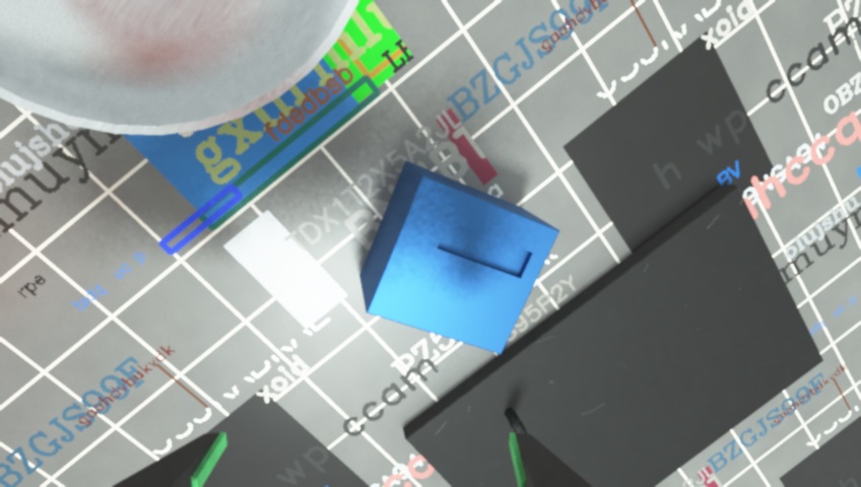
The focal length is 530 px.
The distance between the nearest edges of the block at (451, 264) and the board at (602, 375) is 1 inch.
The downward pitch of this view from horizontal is 70°.
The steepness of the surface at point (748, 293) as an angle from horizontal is 0°.
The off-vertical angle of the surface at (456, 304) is 90°.
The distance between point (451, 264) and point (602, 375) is 5 inches.
